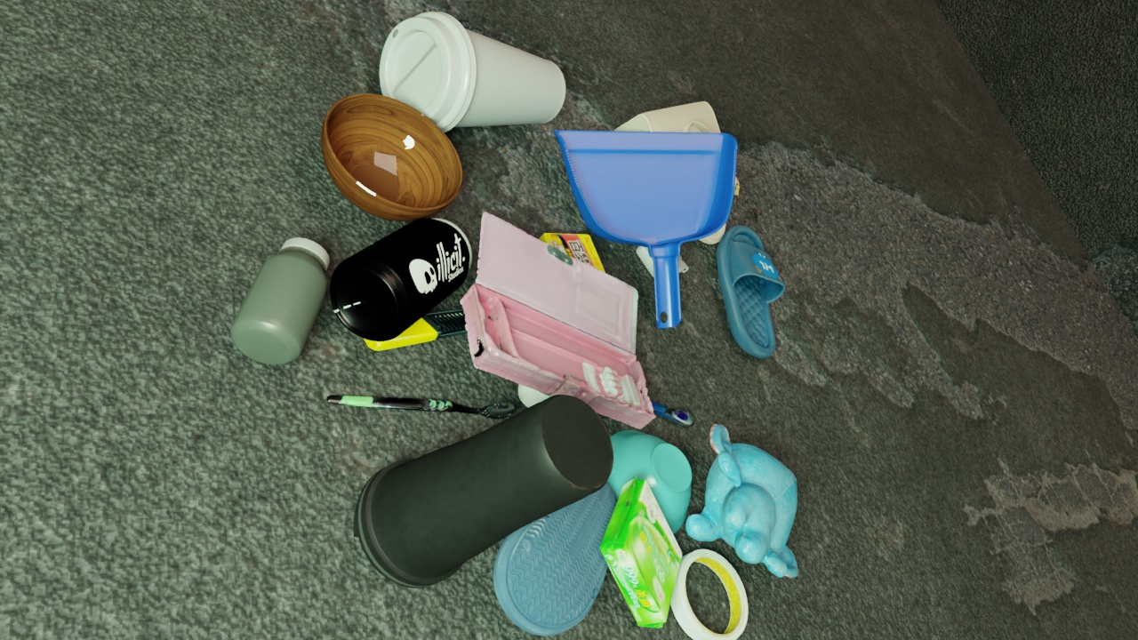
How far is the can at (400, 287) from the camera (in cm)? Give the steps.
Edge pixels: (338, 317), (468, 239)
Real size across the line of sight ~ 14.2 cm
Size in pixels = sqrt((468 - 338)**2 + (317 - 239)**2) = 152 px
Focal length ~ 820 px
Depth = focal length * real size / size in pixels = 820 * 14.2 / 152 = 76.6 cm
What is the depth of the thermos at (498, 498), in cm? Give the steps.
Edge pixels: (364, 549), (606, 428)
Real size across the line of sight ~ 20.9 cm
Size in pixels = sqrt((606 - 364)**2 + (549 - 428)**2) = 271 px
Depth = focal length * real size / size in pixels = 820 * 20.9 / 271 = 63.2 cm
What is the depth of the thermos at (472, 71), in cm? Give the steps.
Edge pixels: (385, 40), (554, 117)
Real size across the line of sight ~ 22.1 cm
Size in pixels = sqrt((554 - 385)**2 + (117 - 40)**2) = 186 px
Depth = focal length * real size / size in pixels = 820 * 22.1 / 186 = 97.4 cm
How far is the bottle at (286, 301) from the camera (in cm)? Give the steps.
Edge pixels: (314, 241), (255, 361)
Real size across the line of sight ~ 11.4 cm
Size in pixels = sqrt((314 - 255)**2 + (361 - 241)**2) = 134 px
Depth = focal length * real size / size in pixels = 820 * 11.4 / 134 = 69.8 cm
